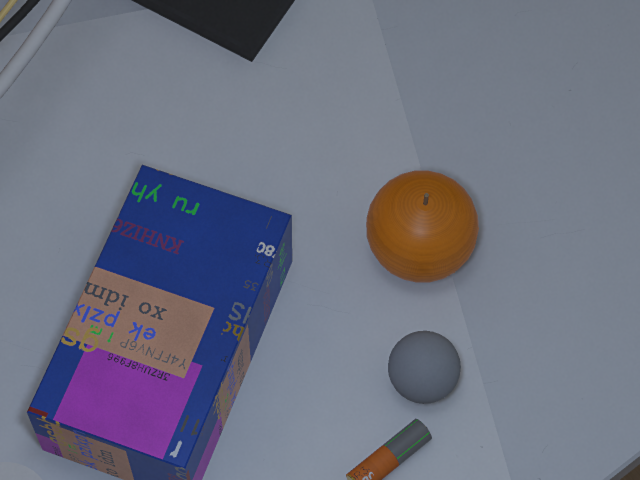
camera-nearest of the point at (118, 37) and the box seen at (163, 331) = The box seen at (163, 331).
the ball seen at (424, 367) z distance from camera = 95.8 centimetres.
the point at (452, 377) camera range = 96.5 centimetres.
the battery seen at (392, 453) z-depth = 96.3 centimetres.
